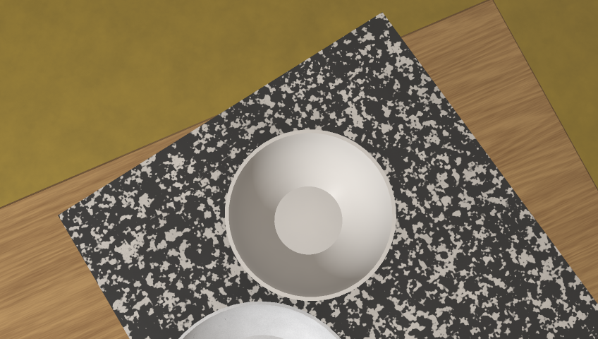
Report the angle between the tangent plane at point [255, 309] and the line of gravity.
approximately 29°
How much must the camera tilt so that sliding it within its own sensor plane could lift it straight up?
approximately 80°
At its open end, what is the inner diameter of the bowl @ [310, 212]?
approximately 0.106 metres
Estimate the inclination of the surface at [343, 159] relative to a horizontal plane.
approximately 66°
